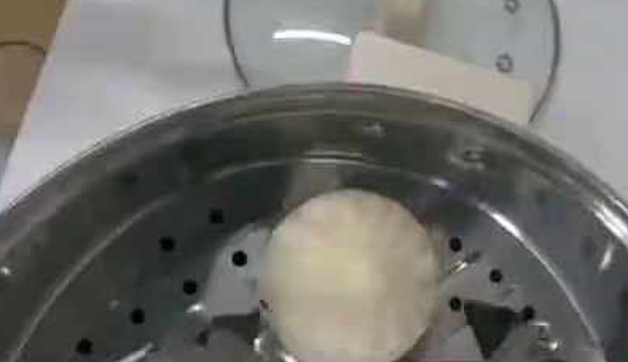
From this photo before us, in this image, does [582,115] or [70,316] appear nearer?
[70,316]

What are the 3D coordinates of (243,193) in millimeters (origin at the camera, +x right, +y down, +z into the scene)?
(-32, 6, 242)

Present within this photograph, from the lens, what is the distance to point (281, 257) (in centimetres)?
20.9

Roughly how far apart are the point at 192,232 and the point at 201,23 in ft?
0.834

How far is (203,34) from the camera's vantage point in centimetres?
43.5

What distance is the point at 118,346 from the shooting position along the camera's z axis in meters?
0.224

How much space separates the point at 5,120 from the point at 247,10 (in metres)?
0.928

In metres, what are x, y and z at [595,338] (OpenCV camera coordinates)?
(0.122, 0.068, 0.217)

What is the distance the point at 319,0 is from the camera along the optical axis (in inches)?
17.49

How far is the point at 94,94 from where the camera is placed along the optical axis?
16.34 inches

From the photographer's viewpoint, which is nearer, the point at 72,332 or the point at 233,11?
the point at 72,332

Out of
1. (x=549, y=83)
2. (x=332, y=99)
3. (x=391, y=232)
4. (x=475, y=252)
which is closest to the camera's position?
(x=332, y=99)

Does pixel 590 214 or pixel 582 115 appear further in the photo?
pixel 582 115

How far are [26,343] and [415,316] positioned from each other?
0.515ft

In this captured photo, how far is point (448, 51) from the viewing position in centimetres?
42.7

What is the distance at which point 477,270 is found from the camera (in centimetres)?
24.1

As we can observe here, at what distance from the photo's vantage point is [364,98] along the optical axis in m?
0.181

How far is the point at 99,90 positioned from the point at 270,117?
28.5 centimetres

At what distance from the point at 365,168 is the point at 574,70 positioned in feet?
0.983

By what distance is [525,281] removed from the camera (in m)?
0.236

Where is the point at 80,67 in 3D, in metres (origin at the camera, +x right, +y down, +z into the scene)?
(-0.184, -0.089, 0.421)

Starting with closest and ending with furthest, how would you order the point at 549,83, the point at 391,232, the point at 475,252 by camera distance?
the point at 391,232 < the point at 475,252 < the point at 549,83

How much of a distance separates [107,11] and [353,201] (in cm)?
32.3
